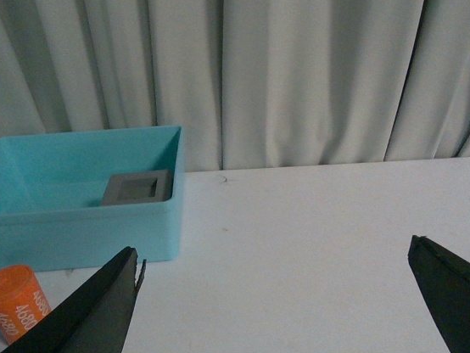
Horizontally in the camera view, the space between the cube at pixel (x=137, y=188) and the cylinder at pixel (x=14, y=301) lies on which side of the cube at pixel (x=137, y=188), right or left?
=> Left.
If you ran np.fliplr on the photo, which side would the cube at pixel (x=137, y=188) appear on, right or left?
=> Right.
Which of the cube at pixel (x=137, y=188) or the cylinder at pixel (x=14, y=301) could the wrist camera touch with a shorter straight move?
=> The cylinder.
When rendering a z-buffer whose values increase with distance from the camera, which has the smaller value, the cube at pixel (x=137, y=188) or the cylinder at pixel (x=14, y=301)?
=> The cylinder.
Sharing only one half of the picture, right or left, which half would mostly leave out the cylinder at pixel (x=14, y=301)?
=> Right.
